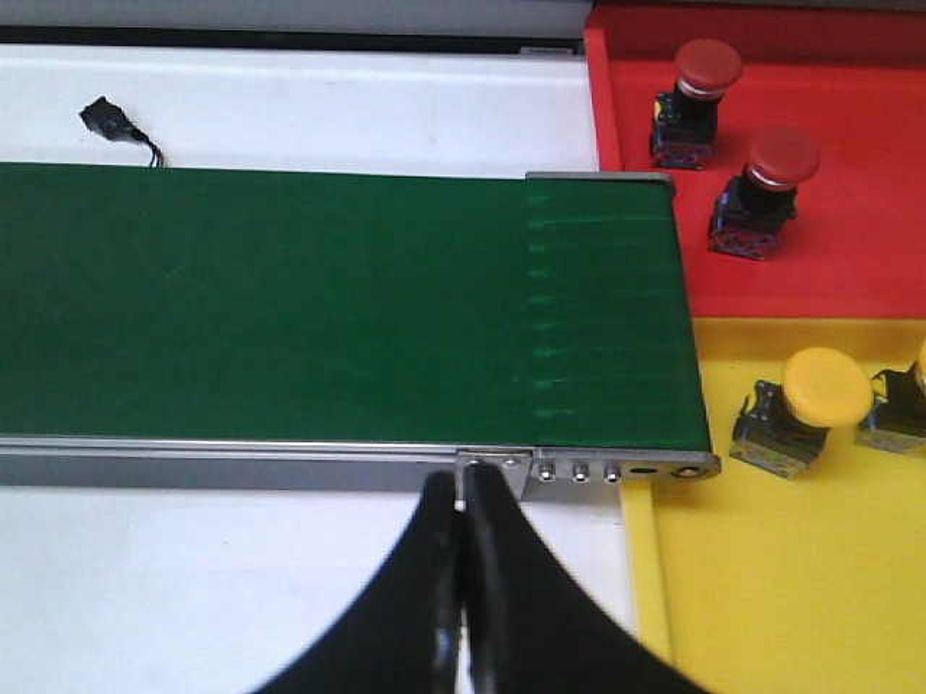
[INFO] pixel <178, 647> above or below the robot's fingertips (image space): below
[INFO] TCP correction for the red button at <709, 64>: right by 140 mm and up by 71 mm
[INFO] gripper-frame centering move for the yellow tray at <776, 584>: right by 147 mm and down by 159 mm
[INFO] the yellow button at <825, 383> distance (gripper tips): 240 mm
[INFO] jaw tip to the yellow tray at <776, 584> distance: 276 mm
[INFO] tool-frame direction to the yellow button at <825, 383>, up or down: down
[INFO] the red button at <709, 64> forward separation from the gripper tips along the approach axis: 327 mm
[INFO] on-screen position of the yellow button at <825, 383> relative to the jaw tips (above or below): above
